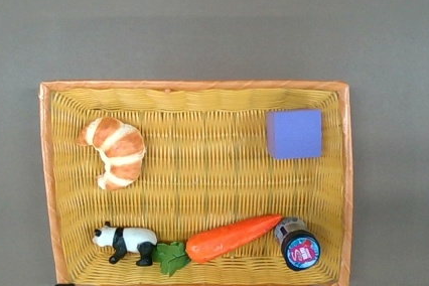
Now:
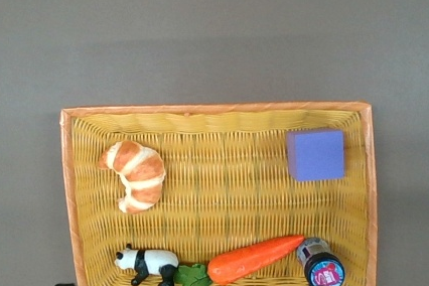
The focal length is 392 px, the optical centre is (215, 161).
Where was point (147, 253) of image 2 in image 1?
[126, 230]
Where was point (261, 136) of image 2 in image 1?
[241, 116]
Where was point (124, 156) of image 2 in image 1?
[104, 132]
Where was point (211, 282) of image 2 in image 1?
[190, 260]
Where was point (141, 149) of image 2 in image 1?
[121, 125]
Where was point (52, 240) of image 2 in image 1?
[30, 217]
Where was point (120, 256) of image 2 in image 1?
[98, 233]
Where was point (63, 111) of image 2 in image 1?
[43, 84]
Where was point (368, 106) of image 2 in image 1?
[345, 86]
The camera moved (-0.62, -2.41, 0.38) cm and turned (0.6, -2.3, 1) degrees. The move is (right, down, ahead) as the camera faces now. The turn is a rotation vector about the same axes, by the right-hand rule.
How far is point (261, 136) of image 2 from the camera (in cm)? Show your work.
Same point in image 1: (241, 116)
Lens distortion: small
Without the rotation = (241, 116) rotated by (-0.6, 2.3, -1) degrees = (256, 119)
Shift in y = 119 - 136 = -17 px
Pixels from centre = 119 - 161 = -42 px
Depth = (focal length · move down - pixels from centre · move ahead) / shift = (392 · (-2.41) - (-42) · 0.38) / (-17) = (-944.72 - (-15.96)) / (-17) = -928.76 / (-17) = 54.6 cm
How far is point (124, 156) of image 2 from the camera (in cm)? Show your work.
Same point in image 1: (104, 132)
Lens distortion: small
Without the rotation = (104, 132) rotated by (-0.6, 2.3, -1) degrees = (120, 138)
Shift in y = 138 - 156 = -18 px
Pixels from centre = 138 - 161 = -23 px
Depth = (focal length · move down - pixels from centre · move ahead) / shift = (392 · (-2.41) - (-23) · 0.38) / (-18) = (-944.72 - (-8.74)) / (-18) = -935.98 / (-18) = 52.0 cm
